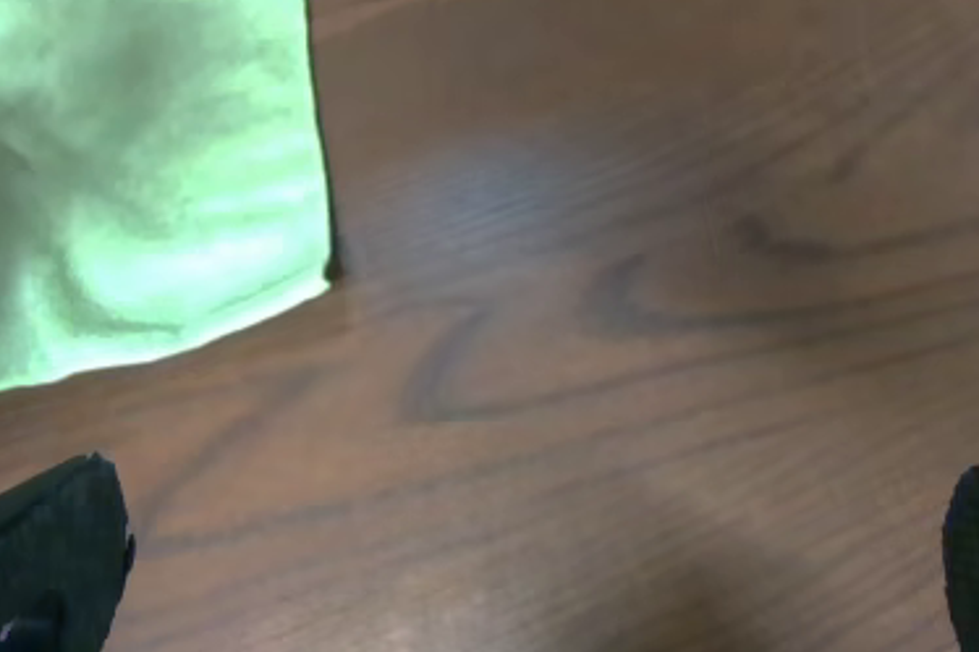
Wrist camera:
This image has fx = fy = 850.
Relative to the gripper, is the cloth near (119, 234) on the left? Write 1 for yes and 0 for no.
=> 1
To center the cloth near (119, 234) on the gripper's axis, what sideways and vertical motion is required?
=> left: 20.9 cm and down: 11.4 cm
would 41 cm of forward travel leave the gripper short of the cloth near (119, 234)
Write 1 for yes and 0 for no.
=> 0
